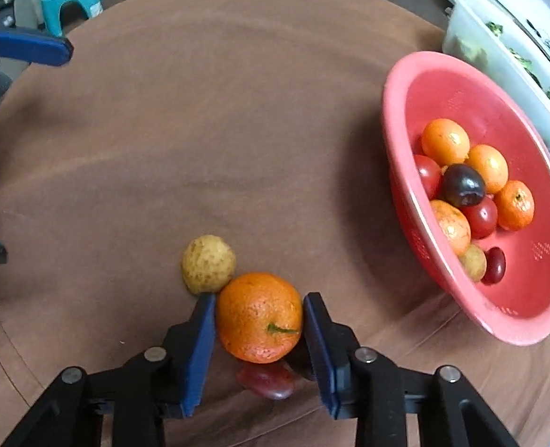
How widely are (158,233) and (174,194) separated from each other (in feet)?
0.075

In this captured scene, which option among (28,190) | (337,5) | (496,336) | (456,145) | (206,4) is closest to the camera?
(496,336)

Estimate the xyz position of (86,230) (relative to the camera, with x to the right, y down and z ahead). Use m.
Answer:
(-0.102, 0.003, 0.133)

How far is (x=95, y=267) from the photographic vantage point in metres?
0.128

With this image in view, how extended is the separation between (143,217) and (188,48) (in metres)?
0.139

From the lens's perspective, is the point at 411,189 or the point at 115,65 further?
the point at 115,65

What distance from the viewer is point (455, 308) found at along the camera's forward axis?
157 millimetres

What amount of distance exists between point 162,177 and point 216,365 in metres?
0.103

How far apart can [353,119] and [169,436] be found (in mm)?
223

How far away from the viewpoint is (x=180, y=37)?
190mm

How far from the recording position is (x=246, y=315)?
107 mm

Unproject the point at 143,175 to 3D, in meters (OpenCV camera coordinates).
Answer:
(-0.073, -0.027, 0.148)

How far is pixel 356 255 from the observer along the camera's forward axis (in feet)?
0.512

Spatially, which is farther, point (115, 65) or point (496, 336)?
point (115, 65)

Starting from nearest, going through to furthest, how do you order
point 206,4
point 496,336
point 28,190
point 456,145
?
point 496,336 < point 28,190 < point 456,145 < point 206,4

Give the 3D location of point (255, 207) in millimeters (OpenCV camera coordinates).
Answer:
(-10, -9, 154)

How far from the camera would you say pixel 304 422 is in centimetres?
12.2

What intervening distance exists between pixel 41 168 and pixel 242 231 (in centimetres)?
13.7

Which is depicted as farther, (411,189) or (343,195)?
(343,195)

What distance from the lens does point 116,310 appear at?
124mm

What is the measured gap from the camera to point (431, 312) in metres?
0.154

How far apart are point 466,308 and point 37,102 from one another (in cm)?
29.6

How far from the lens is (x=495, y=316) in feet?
0.319
